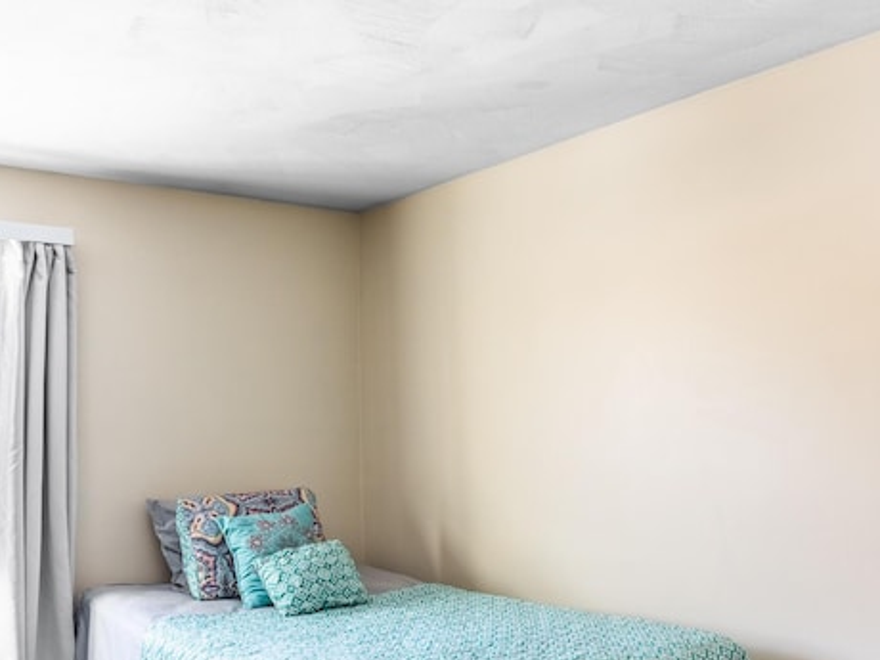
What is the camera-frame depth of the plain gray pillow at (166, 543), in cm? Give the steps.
Edge pixels: (163, 498), (173, 586)
Physical size parallel to the image plane ≈ 36.7 cm
Size in the image = √((173 - 163)² + (586 - 498)²) = 89 px
Focal length ≈ 940 px
Distance = focal length · physical size / size in the image = 940 · 36.7 / 89 = 387.6 cm
